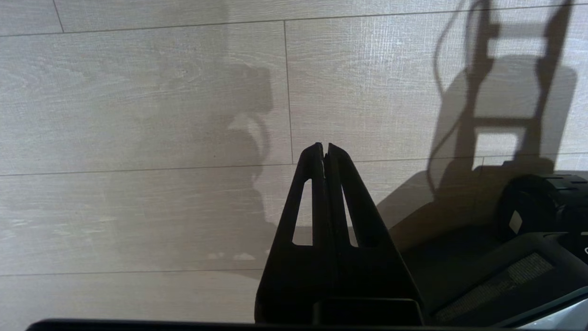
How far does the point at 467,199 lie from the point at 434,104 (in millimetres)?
167

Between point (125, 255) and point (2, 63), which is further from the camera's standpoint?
point (125, 255)

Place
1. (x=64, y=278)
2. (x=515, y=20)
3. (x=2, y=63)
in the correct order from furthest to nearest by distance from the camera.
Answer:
(x=64, y=278) > (x=2, y=63) > (x=515, y=20)

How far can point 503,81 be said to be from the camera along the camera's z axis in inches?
15.87

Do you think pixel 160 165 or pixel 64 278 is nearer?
pixel 160 165

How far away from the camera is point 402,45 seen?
1.280ft

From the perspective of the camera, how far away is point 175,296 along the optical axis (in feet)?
1.867

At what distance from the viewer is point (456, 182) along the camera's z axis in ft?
1.518

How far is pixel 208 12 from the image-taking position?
38.2 centimetres

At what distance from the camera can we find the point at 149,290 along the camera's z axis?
0.565 metres

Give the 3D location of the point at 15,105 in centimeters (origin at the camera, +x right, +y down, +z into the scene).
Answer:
(-39.7, -8.6, 43.9)

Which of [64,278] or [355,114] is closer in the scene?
[355,114]

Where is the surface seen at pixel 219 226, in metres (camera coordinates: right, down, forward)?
(-0.121, 0.099, 0.506)

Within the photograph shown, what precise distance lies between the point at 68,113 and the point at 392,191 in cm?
49.0

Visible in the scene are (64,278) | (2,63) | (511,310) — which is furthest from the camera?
(64,278)

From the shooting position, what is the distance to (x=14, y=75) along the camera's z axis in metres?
0.422

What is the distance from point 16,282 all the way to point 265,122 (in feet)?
1.858

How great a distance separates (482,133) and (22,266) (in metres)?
0.802

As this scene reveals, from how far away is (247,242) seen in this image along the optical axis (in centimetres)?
51.6

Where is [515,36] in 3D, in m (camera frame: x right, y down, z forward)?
(0.280, -0.162, 0.381)

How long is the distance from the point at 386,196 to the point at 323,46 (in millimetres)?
242

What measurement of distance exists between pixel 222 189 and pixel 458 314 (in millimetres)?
346

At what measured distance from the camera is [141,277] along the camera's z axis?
55.4 cm
